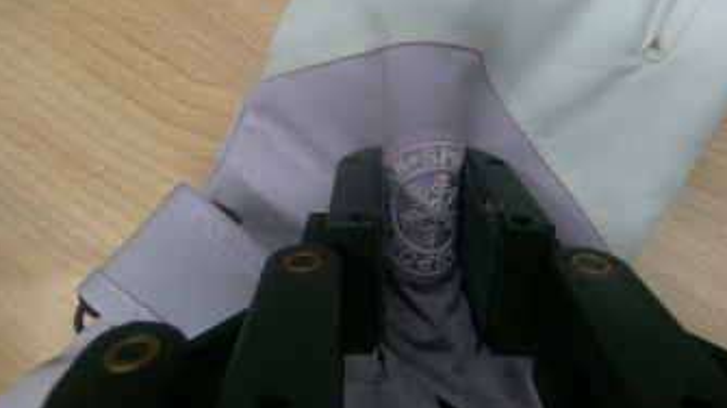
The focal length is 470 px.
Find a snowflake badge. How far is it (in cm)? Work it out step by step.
Pixel: (422, 168)
Opposite edges: (423, 144), (423, 278)
Apparent size = 278 - 144 = 134 px
Actual size ≈ 2.8 cm
Depth = focal length · actual size / apparent size = 470 · 2.8 / 134 = 9.8 cm
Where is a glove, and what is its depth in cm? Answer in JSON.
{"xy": [589, 31], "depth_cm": 12.1}
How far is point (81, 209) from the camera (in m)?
0.16
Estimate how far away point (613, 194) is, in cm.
12.2
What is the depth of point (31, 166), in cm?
16.8
